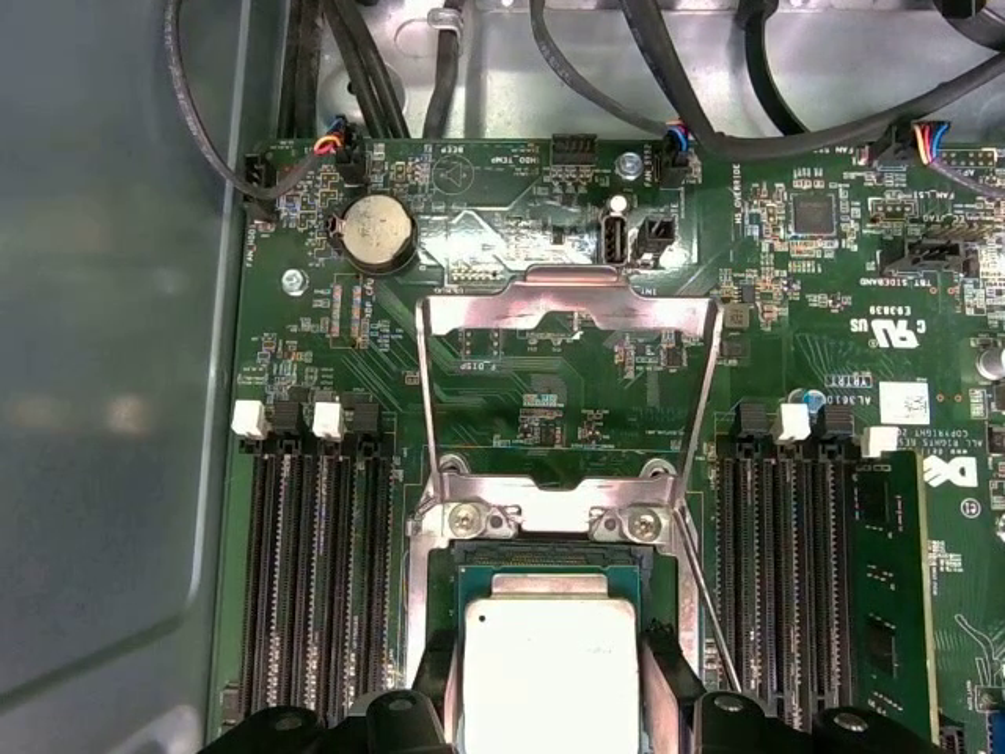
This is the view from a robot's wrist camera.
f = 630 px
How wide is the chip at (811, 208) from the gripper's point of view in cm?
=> 1.1 cm, roughly.
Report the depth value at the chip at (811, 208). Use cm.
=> 17.4 cm, roughly.
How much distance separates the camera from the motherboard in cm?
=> It's roughly 15.4 cm from the lens.
